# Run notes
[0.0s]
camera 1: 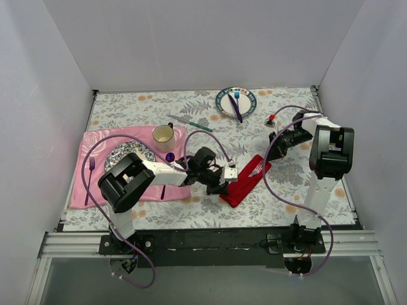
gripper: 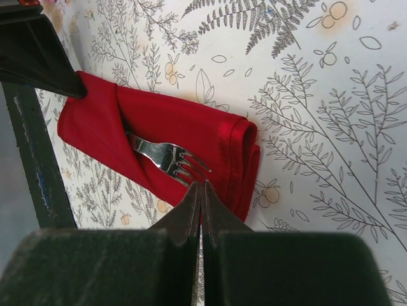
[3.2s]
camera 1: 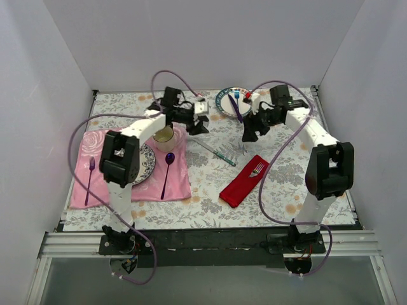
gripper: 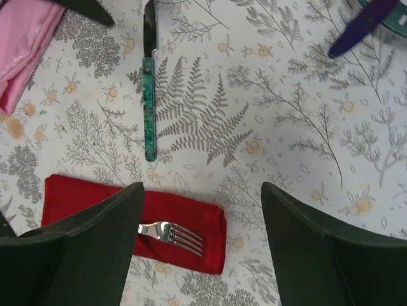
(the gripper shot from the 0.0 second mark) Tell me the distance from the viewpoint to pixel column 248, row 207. 169 millimeters
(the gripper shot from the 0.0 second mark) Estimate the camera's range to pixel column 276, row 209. 160 millimeters
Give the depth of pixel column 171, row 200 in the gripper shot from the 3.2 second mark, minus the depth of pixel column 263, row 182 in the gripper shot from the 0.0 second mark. 112 millimeters
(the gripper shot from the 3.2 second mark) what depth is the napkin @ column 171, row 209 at 276 millimeters
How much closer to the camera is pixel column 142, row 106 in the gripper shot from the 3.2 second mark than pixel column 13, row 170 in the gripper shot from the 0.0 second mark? 189 millimeters
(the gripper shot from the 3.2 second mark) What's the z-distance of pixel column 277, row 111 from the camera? 249 millimeters
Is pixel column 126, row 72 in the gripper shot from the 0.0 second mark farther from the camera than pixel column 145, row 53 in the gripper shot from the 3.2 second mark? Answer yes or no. no
